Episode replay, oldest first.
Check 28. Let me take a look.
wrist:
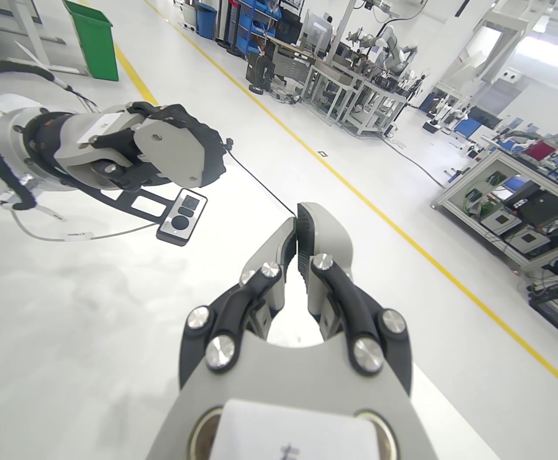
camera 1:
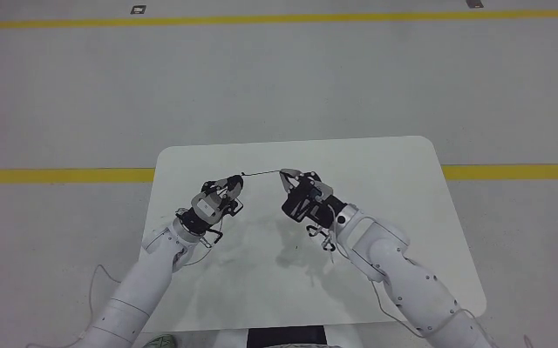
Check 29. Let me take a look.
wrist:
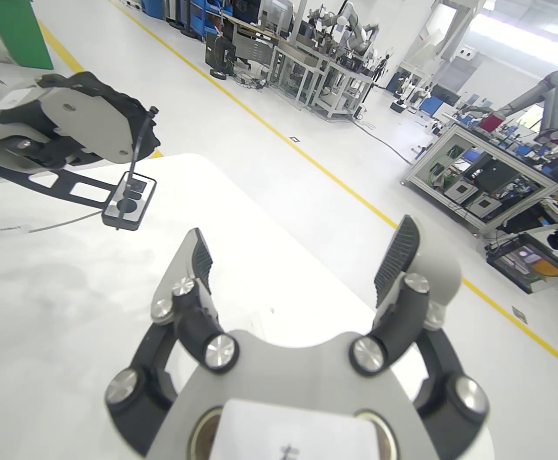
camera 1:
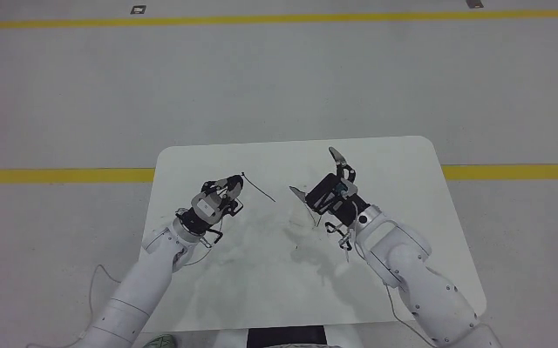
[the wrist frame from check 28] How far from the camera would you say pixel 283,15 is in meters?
3.90 m
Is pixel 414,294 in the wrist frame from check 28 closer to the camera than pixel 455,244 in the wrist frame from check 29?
Yes
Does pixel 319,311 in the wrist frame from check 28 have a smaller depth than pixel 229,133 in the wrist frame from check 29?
Yes
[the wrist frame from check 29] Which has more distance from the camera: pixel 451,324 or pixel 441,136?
Pixel 441,136
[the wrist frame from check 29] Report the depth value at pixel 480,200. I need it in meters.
2.62 m
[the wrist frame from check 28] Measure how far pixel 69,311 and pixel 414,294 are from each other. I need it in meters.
1.89 m
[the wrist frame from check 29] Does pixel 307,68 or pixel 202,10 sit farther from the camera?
Pixel 202,10
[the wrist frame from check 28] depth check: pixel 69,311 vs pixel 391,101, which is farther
Pixel 391,101
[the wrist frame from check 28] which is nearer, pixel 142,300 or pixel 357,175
Pixel 142,300
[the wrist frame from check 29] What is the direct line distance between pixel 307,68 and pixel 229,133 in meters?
2.18 m
